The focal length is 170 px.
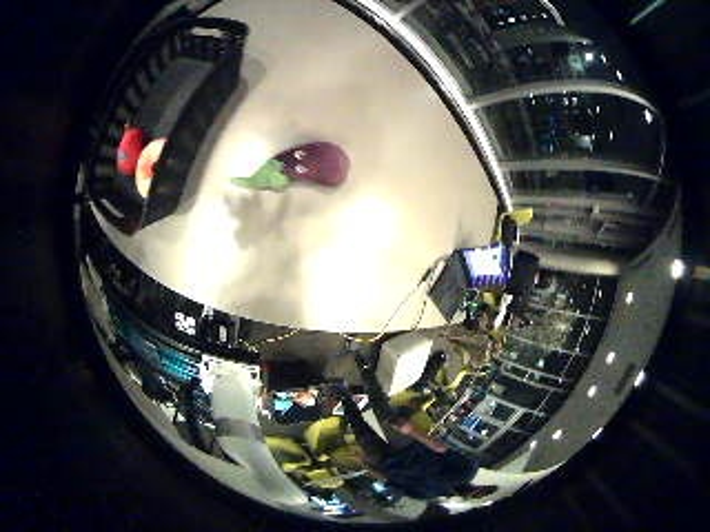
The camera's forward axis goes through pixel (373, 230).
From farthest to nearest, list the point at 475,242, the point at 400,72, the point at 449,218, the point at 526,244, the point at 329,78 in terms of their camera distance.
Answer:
the point at 526,244, the point at 475,242, the point at 449,218, the point at 400,72, the point at 329,78

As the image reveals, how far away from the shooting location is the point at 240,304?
26.5cm

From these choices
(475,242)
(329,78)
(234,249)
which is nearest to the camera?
(234,249)

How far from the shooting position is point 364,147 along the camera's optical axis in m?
0.41

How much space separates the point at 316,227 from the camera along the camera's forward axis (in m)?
0.36

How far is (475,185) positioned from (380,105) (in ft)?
2.25

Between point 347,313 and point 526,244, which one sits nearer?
point 347,313

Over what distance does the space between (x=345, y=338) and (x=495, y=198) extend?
1614mm

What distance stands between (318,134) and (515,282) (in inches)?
70.57

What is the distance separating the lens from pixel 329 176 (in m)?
0.29

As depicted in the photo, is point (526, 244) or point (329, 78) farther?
point (526, 244)

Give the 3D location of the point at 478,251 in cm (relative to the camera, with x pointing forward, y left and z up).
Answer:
(66.6, -45.4, -12.9)

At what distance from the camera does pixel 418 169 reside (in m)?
0.54

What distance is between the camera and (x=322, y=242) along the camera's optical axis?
370 millimetres

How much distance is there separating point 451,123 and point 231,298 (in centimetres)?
97.3

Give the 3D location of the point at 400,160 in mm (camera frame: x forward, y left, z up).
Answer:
(487, -74, 188)

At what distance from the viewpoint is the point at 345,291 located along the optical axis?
0.41m

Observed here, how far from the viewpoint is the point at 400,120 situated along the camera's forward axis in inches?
18.64

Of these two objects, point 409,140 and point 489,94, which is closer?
point 409,140

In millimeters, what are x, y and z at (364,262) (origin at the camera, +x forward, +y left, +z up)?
(443, 30, -108)

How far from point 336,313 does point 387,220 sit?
0.29 metres

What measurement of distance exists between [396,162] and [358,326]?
503 mm

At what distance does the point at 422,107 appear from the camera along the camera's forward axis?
0.53m
